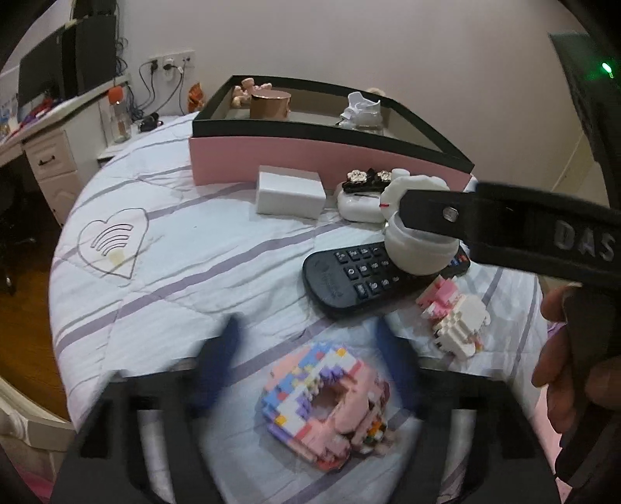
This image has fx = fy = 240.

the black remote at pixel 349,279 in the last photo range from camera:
0.13 m
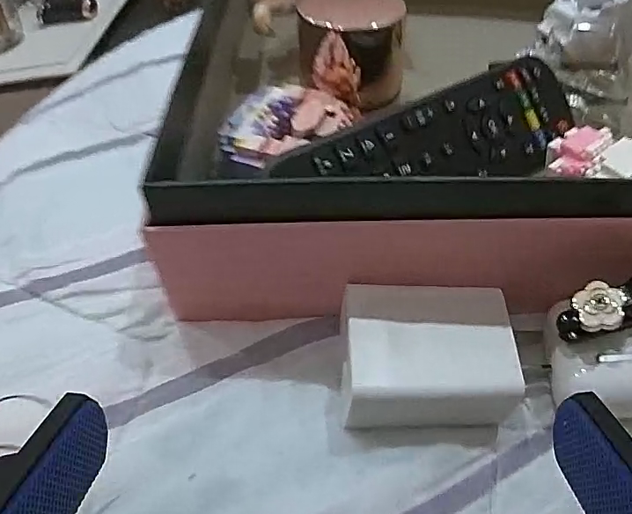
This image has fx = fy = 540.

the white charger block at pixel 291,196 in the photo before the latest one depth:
0.16 m
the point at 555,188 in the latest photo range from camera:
0.13 m
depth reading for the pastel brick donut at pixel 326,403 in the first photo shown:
0.09 m
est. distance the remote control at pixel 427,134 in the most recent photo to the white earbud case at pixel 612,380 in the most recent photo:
0.11 m
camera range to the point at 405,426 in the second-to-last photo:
0.09 m
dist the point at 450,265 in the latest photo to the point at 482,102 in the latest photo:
0.08 m
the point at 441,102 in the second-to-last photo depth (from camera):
1.01 m
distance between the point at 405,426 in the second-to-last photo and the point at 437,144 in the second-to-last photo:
0.31 m
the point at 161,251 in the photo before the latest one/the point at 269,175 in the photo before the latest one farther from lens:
the point at 269,175 in the photo before the latest one
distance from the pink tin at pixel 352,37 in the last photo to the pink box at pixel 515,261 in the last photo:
0.11 m
